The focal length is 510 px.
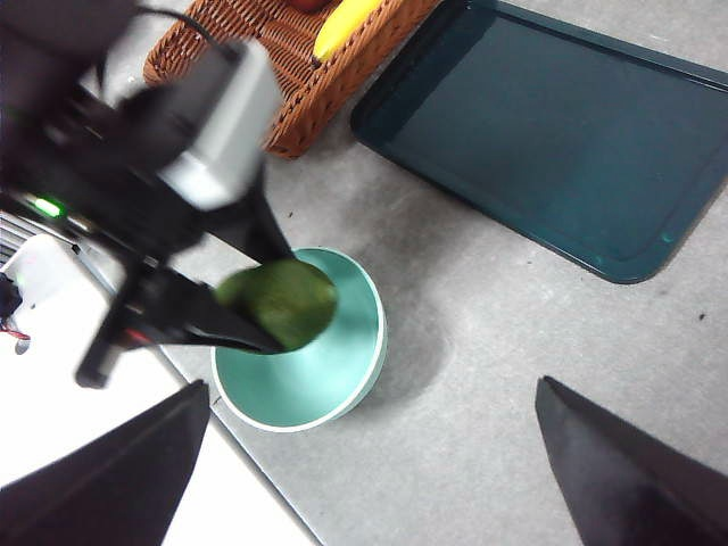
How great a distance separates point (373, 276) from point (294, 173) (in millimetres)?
129

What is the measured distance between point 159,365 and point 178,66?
0.935 feet

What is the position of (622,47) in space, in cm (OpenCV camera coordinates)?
(18.4, -16.5, 37.9)

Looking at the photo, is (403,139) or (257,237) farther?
(403,139)

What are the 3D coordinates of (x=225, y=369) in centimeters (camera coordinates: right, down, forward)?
(-9.6, 6.4, 33.4)

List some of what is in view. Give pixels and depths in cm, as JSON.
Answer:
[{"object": "dark flat tray", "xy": [546, 137], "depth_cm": 37.5}, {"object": "avocado", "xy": [279, 300], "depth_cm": 26.9}, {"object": "bowl", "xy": [331, 381], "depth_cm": 35.6}]

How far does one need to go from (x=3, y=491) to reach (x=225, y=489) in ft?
1.023

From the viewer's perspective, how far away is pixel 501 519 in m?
0.298

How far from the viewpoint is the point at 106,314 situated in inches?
9.01

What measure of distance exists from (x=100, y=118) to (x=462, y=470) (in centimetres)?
26.6

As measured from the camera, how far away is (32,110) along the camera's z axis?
17.5cm

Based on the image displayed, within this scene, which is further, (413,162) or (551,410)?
(413,162)

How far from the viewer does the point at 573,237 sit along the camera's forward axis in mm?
340

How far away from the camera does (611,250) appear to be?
0.329 m

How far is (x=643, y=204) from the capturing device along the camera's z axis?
333mm

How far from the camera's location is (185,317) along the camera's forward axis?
0.241m

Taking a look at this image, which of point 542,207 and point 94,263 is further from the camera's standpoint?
point 94,263

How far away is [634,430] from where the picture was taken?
93 mm
